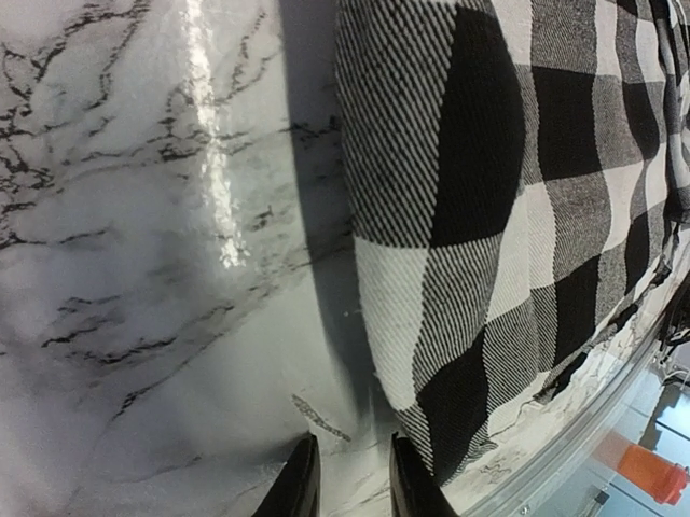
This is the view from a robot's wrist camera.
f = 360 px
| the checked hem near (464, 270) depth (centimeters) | 7 |
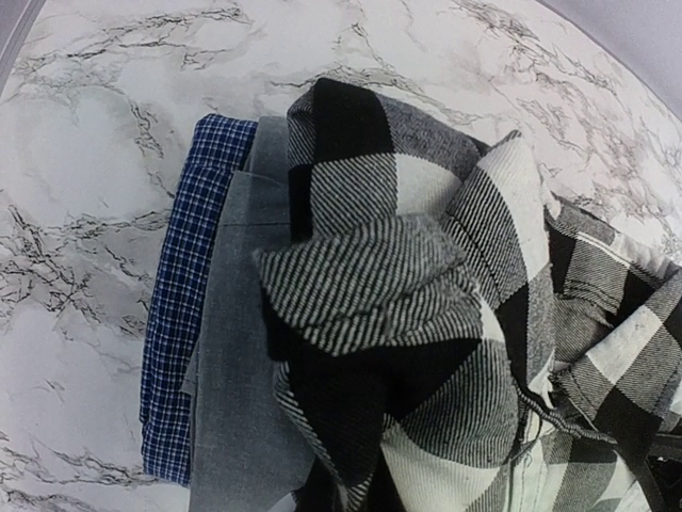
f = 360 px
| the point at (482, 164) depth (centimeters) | 9 |
